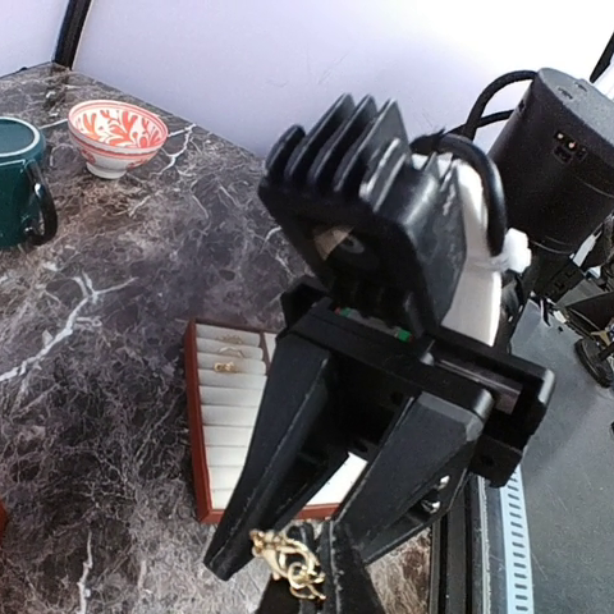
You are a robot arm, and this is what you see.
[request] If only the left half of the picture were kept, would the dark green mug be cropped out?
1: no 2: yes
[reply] 1: no
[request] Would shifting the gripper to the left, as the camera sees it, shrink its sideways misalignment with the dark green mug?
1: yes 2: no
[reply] 1: yes
